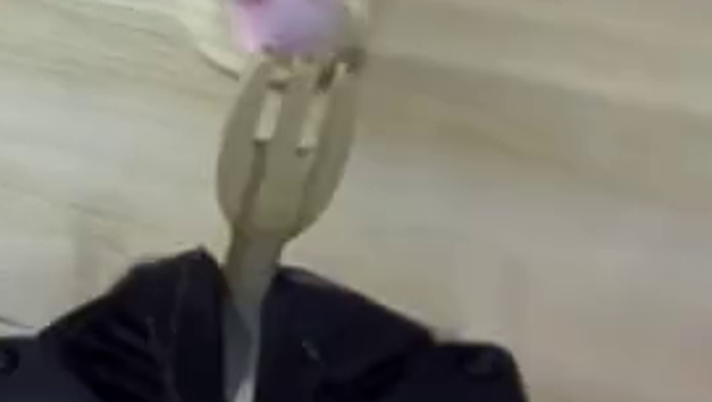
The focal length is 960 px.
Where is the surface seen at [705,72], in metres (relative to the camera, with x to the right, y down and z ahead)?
(0.174, -0.065, 0.515)

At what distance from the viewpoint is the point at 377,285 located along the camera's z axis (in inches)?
18.43

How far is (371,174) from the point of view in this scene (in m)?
0.489

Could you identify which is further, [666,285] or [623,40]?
[623,40]

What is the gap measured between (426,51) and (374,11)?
3.6 centimetres

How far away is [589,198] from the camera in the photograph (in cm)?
48.8

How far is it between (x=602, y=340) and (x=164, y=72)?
25.6 cm

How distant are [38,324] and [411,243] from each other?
18.7 centimetres

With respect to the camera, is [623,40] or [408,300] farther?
[623,40]

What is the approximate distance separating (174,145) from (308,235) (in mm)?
85

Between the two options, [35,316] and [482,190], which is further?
[482,190]

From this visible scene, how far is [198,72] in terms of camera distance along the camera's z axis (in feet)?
1.658

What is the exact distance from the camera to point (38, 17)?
1.687 feet

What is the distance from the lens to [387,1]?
0.524 m

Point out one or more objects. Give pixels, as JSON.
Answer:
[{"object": "fork", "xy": [274, 166]}]

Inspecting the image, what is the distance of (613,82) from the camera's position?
511 mm

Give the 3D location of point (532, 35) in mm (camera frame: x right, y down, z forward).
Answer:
(90, -86, 519)

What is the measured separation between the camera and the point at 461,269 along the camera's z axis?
1.551ft
